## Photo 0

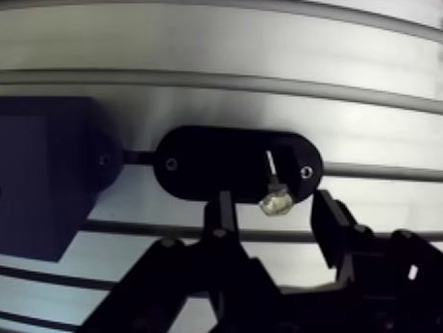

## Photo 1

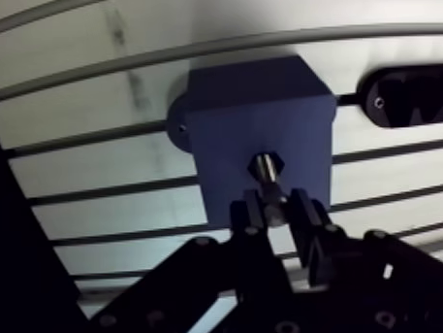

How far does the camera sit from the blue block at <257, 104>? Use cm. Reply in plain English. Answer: Estimated at 18.0 centimetres.
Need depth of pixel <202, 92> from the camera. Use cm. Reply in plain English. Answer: The depth is 20.5 centimetres.
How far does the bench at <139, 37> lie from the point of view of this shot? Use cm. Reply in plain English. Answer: 22.6 centimetres or so.
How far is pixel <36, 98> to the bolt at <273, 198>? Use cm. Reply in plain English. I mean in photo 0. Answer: Close to 14.9 centimetres.
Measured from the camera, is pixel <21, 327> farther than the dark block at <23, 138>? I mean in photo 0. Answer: Yes
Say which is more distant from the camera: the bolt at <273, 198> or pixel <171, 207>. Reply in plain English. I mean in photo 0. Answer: Pixel <171, 207> lies farther out.
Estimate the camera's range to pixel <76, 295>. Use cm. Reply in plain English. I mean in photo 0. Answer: Looks like 26.0 centimetres.
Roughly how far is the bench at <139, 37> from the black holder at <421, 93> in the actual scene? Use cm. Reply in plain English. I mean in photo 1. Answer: Roughly 19.5 centimetres in a straight line.
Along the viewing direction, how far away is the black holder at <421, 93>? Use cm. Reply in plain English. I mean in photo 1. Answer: Its depth is about 23.0 centimetres.
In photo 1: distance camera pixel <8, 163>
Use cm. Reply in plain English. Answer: It's roughly 27.3 centimetres from the lens.
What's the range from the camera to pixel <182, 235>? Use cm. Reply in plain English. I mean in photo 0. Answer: 25.0 centimetres or so.
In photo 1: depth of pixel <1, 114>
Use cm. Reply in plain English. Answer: Somewhere near 24.9 centimetres.
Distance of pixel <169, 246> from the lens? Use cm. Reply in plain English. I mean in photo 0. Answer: Roughly 12.5 centimetres from the viewpoint.
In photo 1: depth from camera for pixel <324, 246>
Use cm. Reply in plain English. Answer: That's 12.7 centimetres.
